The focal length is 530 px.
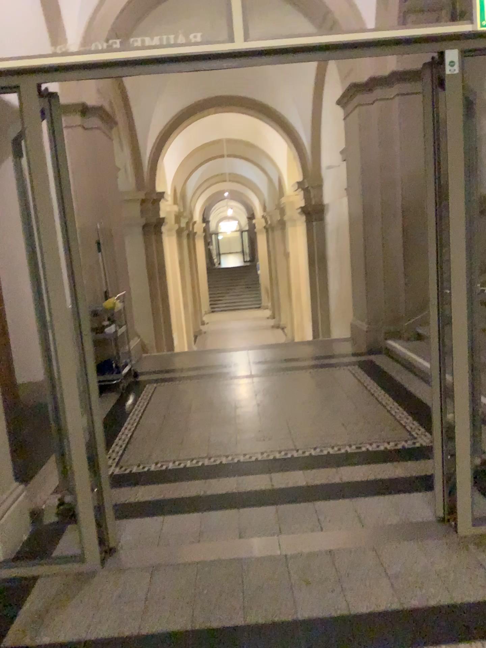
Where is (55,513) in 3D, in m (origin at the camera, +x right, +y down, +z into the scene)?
(-1.05, 1.07, 2.98)

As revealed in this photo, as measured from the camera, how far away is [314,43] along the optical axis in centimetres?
213

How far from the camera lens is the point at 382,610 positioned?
204 centimetres

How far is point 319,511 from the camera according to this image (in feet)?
9.16

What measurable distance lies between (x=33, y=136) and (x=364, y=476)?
2.48 meters

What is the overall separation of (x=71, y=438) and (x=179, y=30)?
5.91 feet

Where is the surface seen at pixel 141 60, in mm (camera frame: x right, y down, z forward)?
(-410, -1048, 2145)

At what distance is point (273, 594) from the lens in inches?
85.4

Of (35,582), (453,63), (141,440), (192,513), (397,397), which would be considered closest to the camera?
(453,63)

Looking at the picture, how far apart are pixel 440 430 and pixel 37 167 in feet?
7.09

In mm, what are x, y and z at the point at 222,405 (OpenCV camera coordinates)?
(-187, 729, 4699)

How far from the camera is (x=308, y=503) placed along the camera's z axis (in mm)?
2883

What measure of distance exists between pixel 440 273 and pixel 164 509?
190cm

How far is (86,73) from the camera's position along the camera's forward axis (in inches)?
83.2

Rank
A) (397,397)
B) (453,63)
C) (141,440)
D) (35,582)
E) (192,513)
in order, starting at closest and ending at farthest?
(453,63), (35,582), (192,513), (141,440), (397,397)

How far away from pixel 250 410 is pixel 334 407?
70 cm

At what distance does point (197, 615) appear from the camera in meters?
2.08

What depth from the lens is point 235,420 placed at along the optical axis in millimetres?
4293

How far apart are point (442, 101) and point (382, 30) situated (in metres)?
0.38

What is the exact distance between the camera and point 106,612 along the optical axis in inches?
84.1

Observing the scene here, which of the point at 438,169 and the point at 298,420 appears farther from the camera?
the point at 298,420

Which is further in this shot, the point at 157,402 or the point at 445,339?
the point at 157,402
